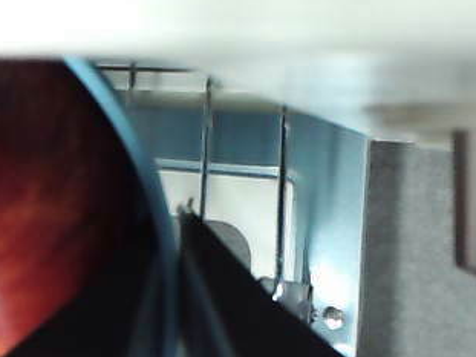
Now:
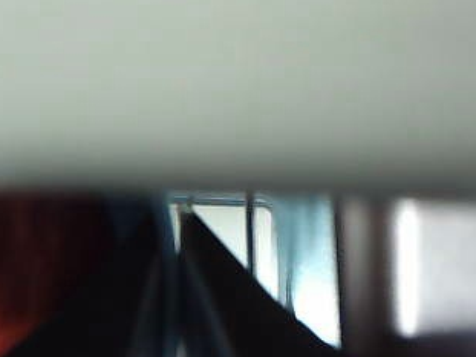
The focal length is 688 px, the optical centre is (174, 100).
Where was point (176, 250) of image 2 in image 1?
on the gripper
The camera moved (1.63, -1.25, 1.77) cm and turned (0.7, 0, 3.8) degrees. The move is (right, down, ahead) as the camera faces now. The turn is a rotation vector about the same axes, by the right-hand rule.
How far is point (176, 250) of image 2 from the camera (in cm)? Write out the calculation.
Match in image 1: it moves with the camera, so can't triangulate
Estimated depth: about 11.8 cm
